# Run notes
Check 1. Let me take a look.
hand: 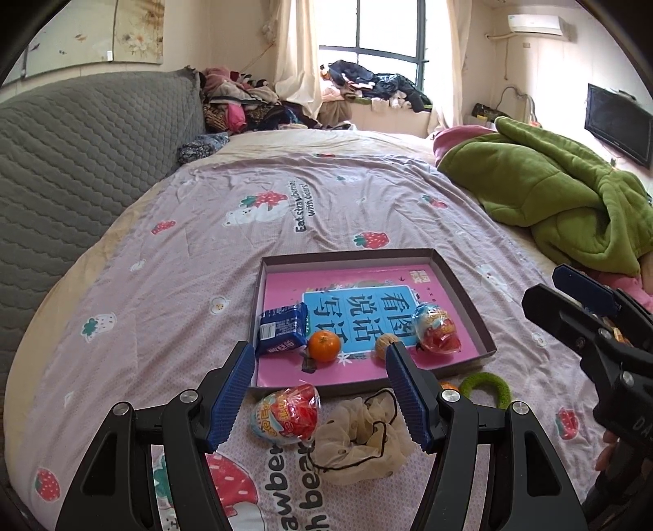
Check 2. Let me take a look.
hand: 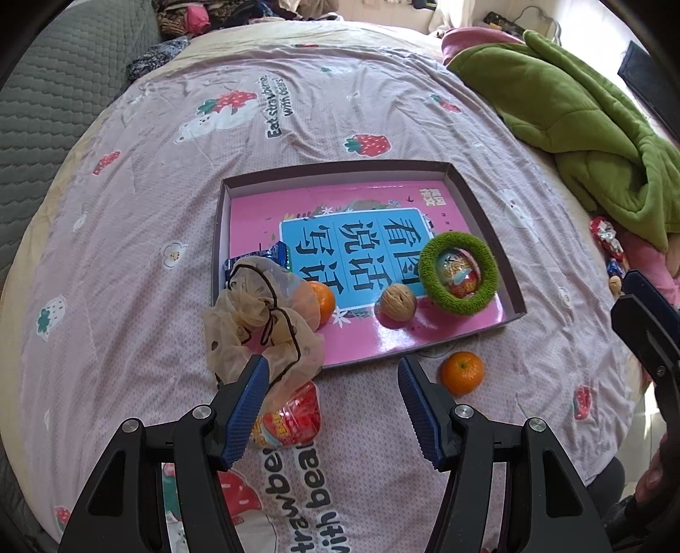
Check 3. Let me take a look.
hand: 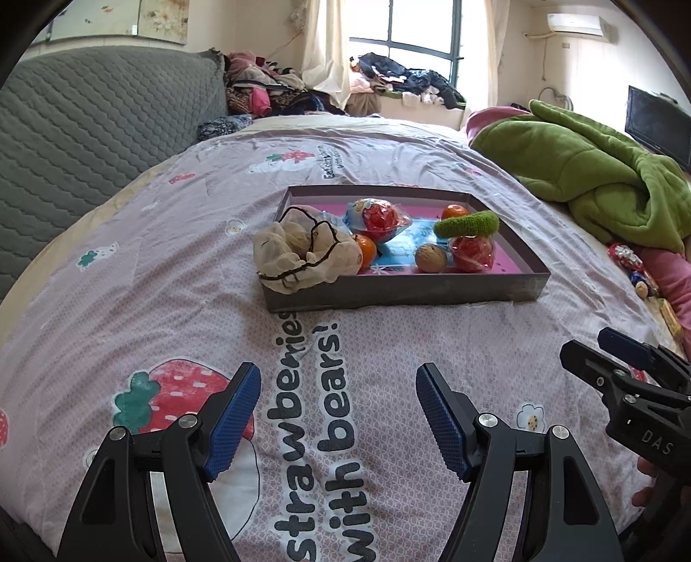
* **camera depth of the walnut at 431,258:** 27.1 cm
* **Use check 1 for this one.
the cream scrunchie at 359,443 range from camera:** 19.4 cm
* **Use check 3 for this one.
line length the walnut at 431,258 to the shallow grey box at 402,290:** 5.9 cm
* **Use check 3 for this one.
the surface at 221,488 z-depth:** 11.3 cm
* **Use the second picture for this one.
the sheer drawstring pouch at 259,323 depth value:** 19.3 cm
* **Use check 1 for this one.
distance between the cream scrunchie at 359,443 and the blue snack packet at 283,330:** 15.9 cm
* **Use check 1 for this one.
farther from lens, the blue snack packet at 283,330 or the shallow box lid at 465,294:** the shallow box lid
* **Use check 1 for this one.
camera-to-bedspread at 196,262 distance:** 43.0 cm
